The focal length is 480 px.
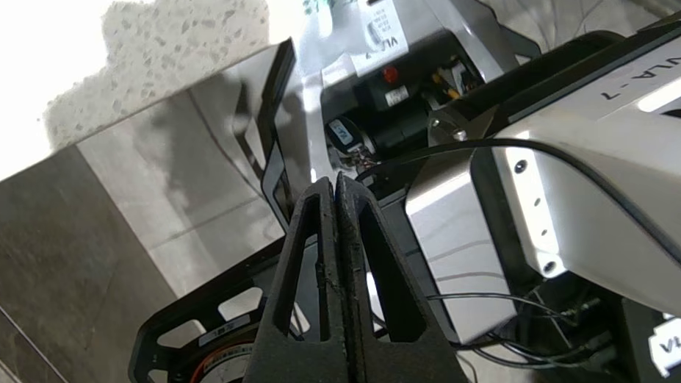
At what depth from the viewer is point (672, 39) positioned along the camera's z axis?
374 mm

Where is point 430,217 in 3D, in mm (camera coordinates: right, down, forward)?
(61, 18, 341)

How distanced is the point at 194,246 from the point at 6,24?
106.1 centimetres

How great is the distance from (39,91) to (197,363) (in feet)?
0.688

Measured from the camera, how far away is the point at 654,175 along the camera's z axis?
0.837 ft

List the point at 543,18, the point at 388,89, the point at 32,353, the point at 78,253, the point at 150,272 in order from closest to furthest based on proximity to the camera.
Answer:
the point at 32,353
the point at 78,253
the point at 388,89
the point at 150,272
the point at 543,18

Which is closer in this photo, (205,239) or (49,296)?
(49,296)

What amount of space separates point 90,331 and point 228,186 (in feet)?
1.692

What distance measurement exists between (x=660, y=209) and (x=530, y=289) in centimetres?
15.6

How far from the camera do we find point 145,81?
0.204 metres

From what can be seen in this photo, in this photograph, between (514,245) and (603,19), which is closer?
(514,245)

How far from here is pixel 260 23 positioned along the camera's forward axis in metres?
0.210

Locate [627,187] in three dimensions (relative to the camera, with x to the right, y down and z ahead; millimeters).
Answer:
(155, -2, 277)

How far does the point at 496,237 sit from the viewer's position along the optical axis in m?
0.370

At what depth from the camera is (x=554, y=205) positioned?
36.8cm

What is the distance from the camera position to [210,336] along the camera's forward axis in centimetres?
32.7

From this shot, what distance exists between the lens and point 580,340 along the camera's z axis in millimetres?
433

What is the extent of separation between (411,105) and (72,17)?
79.7cm

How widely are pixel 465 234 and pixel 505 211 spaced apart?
3.7cm

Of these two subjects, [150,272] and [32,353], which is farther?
[150,272]

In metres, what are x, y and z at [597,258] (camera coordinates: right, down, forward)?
(0.176, 0.047, 0.345)

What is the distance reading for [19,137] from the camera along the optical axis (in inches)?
7.77

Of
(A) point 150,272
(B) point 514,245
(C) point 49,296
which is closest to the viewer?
(B) point 514,245
